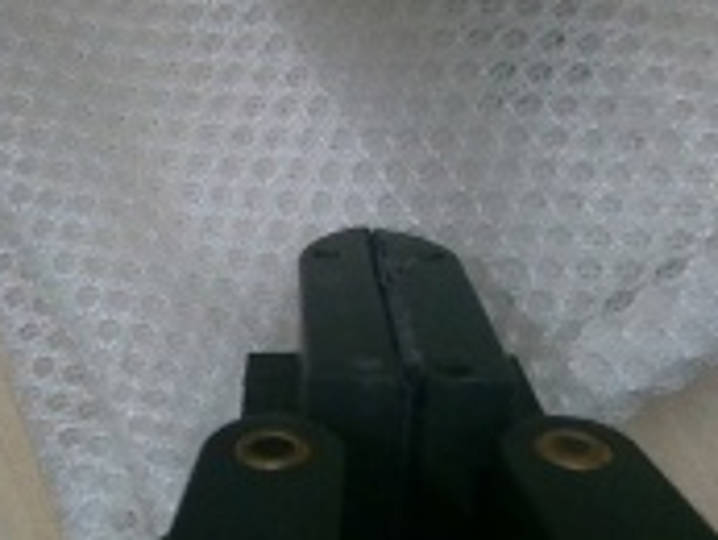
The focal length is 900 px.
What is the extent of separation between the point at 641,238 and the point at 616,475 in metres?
0.036

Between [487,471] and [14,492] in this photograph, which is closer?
[487,471]

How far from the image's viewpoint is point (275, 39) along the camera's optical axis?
0.101 m

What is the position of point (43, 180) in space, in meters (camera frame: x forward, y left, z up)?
(0.097, 0.035, 0.010)

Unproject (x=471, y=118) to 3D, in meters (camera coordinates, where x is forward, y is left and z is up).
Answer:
(0.099, -0.012, 0.016)

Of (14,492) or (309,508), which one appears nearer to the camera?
(309,508)

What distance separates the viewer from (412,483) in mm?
75

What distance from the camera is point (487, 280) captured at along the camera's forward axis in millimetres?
97

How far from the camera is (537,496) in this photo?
0.211 feet

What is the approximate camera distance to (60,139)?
98 mm

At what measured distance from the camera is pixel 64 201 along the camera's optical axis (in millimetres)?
97

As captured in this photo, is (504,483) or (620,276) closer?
(504,483)

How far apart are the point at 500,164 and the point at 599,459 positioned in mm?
38

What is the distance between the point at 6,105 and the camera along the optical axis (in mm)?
98

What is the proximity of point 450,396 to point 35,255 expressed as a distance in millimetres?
49

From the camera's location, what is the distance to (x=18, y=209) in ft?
0.316
